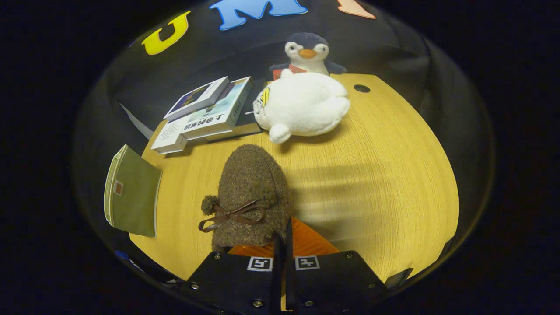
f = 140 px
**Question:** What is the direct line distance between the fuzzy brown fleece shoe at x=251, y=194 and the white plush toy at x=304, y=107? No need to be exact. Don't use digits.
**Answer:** eighteen centimetres

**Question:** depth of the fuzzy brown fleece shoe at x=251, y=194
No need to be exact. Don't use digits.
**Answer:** twelve centimetres

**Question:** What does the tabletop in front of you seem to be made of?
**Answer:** Light wood, or a wood-grain laminate

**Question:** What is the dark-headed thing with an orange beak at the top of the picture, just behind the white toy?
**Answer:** A plush penguin

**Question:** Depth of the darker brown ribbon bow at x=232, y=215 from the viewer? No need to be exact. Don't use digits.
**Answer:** eleven centimetres

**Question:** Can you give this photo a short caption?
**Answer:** A gripper reaches toward a fuzzy brown shoe on a table with plush toys and books.

